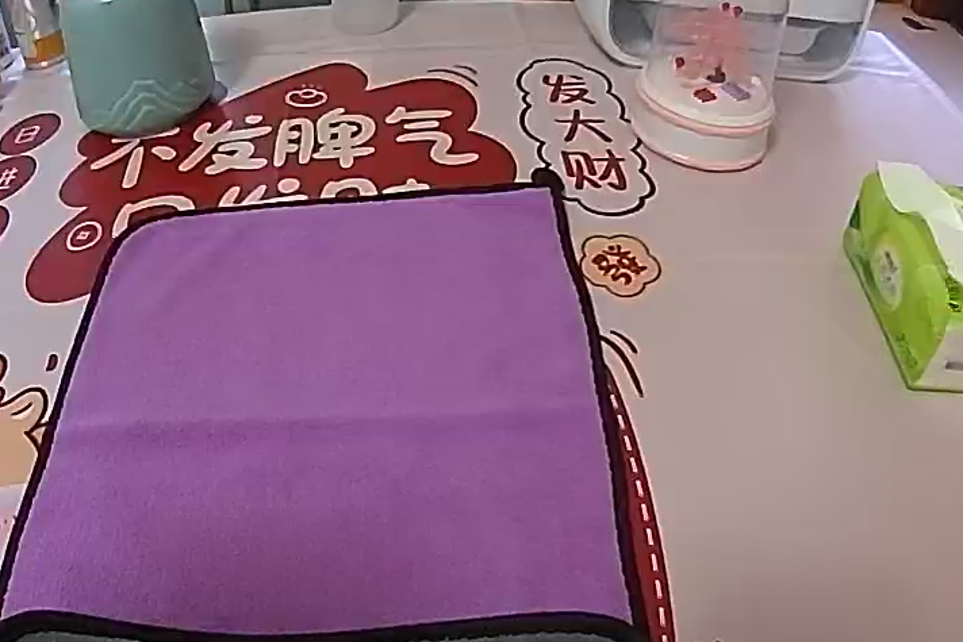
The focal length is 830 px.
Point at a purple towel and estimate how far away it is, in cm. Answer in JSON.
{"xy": [329, 480], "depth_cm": 38.7}
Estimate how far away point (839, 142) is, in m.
0.576
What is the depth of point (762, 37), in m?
0.484
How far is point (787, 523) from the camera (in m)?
0.370
